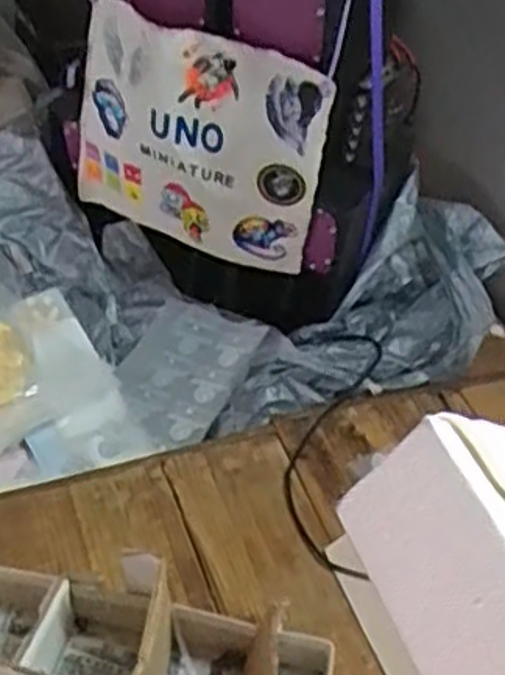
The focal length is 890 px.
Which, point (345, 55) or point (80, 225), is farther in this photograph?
point (80, 225)

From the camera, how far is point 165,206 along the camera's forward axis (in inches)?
40.24

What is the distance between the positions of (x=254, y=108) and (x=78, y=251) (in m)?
0.330

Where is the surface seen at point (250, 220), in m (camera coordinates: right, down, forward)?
(-0.003, -0.127, 0.969)

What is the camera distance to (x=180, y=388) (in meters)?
1.013

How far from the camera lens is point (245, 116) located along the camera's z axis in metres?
0.903

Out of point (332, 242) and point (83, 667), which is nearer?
point (83, 667)

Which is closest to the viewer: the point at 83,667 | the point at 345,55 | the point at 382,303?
the point at 83,667

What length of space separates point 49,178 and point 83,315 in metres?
0.173

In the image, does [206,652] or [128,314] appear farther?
[128,314]

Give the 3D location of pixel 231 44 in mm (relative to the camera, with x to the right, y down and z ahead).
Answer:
(-20, -280, 851)

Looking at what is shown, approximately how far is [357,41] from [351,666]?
0.559m

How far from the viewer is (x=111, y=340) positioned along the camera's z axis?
106.3 centimetres

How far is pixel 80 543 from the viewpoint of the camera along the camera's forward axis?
0.816 metres

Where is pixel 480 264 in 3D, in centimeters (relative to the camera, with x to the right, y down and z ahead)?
(27.6, -8.9, 108.4)

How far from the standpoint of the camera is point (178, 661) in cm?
71.3

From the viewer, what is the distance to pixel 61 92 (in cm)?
105.8

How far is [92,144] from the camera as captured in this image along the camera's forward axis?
1.026 m

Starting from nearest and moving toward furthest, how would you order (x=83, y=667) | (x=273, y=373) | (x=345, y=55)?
1. (x=83, y=667)
2. (x=345, y=55)
3. (x=273, y=373)

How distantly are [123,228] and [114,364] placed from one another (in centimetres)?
16.9

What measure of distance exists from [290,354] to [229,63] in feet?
1.014

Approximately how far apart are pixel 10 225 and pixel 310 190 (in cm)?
38.7

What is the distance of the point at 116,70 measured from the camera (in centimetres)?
92.7
